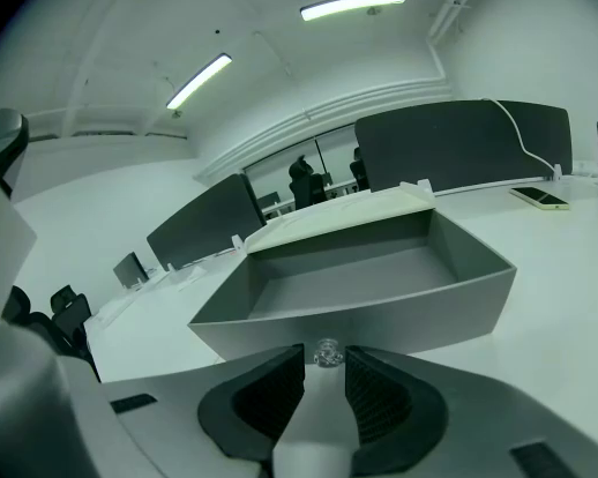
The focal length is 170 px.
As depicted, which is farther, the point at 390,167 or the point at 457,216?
the point at 390,167

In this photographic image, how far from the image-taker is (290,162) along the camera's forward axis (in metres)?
3.66

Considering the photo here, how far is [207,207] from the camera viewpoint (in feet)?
2.11

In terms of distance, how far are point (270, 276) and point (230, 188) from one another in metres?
0.43

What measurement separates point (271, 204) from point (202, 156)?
2034 mm

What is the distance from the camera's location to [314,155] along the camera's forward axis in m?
3.46

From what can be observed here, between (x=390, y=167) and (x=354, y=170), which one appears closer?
(x=390, y=167)

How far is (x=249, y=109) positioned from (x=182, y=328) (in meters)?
4.05

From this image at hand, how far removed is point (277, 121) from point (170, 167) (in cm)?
228.4

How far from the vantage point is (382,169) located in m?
0.41

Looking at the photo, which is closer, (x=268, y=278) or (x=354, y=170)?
(x=268, y=278)

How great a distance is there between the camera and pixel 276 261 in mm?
261

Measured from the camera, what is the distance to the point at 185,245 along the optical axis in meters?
0.78

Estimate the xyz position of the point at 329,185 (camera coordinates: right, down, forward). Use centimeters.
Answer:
(57.8, -105.4, 331.2)

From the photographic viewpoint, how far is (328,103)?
2.36 meters

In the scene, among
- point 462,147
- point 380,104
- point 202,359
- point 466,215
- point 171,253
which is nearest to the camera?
point 202,359

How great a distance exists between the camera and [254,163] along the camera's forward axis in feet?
12.62

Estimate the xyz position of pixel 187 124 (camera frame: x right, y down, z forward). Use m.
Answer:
(-2.560, -2.625, 3.367)

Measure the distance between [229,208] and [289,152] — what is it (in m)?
3.43

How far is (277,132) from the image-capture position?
2895 millimetres

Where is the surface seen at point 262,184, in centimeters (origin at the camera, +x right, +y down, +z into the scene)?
(-85.1, -127.4, 401.6)

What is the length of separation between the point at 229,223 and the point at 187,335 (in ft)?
1.51

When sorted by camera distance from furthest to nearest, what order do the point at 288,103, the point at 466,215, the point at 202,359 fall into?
the point at 288,103 > the point at 466,215 > the point at 202,359
